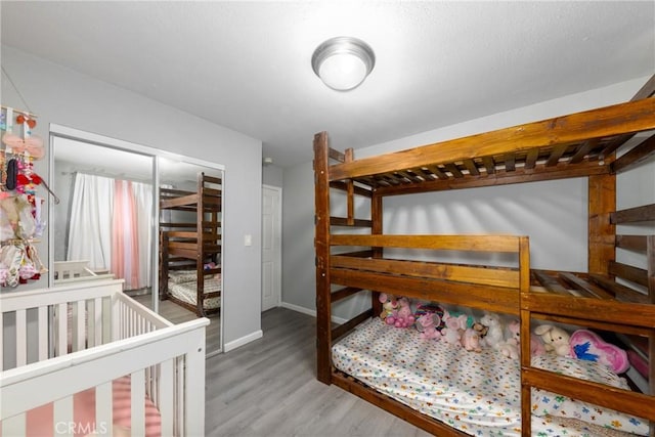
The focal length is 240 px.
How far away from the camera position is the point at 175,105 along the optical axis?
6.94 ft

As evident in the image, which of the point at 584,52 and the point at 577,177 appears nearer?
the point at 584,52

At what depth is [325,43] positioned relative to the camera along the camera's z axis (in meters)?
1.34

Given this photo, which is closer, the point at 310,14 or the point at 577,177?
the point at 310,14

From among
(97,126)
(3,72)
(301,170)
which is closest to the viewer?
(3,72)

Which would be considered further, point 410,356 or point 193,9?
point 410,356

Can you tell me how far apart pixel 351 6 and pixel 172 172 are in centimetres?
198

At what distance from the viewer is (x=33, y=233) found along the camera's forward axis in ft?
4.77

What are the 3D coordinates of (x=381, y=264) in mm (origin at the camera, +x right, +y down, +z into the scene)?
(408, 350, 1810)

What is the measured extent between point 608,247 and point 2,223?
3911 mm

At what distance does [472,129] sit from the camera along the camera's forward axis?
7.70 feet

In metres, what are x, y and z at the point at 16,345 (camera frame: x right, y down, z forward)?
(-1.75, 0.72, 1.34)

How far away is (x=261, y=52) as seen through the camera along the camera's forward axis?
144cm

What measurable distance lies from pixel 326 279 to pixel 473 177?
1.66 meters

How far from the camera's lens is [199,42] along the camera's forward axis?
1.37m

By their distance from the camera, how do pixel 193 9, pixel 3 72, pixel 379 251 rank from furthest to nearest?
pixel 379 251 > pixel 3 72 > pixel 193 9

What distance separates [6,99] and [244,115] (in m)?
1.42

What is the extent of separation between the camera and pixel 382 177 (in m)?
2.35

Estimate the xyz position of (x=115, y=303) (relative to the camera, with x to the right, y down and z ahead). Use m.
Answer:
(-1.44, 0.58, 1.61)

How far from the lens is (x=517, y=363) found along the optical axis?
1.85m

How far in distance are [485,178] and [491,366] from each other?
1.57m

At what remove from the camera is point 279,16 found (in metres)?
1.19

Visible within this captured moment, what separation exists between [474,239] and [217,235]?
91.0 inches
